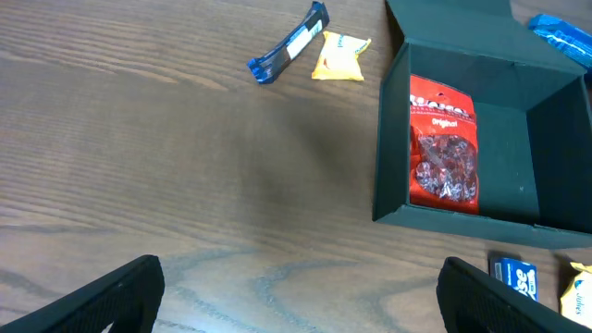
Seen from the camera, the point at column 365, row 44 lies at a depth of 37.8 centimeters.
Comparing the point at column 206, row 236 with the point at column 102, row 299, the nearer to the camera is the point at column 102, row 299.
Measured from the camera, the point at column 523, row 214 is 34.2 centimeters away.
Relative to the camera, the point at column 407, row 265 sits at a depth of 31.3 centimeters.
Of the point at column 513, row 121 and the point at column 414, row 138, the more remote from the camera is the point at column 513, row 121.
The straight-line distance between the point at column 414, row 138 and the point at column 102, row 299 is 30.6 centimeters.
